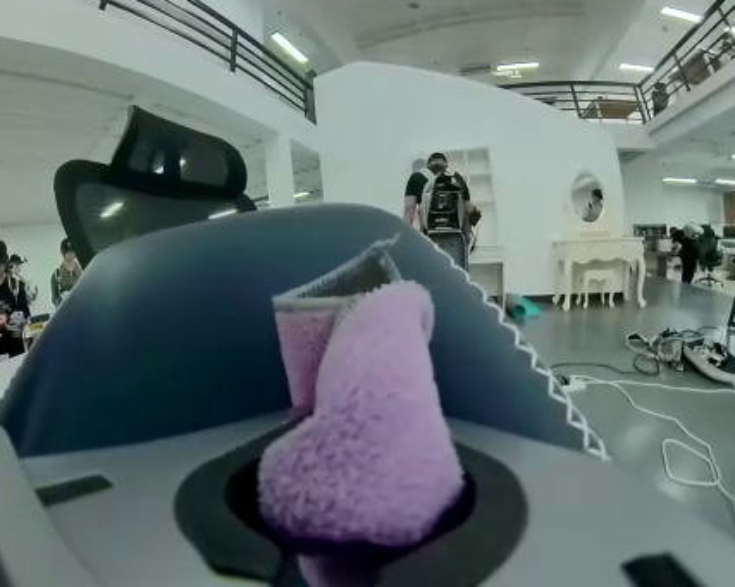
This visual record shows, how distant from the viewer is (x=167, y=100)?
1.528 meters

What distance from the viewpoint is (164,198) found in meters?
0.406

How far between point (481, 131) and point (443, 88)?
727mm

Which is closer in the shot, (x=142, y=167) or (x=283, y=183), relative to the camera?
(x=142, y=167)

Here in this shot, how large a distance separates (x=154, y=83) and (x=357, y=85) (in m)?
2.508

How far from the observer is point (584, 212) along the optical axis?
2.316 m

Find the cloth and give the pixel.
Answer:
(358, 427)

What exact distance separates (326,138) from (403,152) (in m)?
1.145

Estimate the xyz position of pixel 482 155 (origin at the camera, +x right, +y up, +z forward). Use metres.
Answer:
(1.246, 1.465, 2.449)

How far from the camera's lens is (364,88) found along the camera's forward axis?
9.321ft

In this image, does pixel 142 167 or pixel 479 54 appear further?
pixel 479 54

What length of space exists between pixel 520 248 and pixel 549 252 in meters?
0.336

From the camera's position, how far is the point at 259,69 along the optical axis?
2222 mm

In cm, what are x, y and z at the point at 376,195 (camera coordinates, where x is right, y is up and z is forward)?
(10.6, 118.8, 301.6)

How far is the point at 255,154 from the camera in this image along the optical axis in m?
3.299

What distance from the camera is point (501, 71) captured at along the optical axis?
4.886 meters

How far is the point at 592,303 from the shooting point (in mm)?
2331

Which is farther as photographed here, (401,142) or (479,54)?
(479,54)
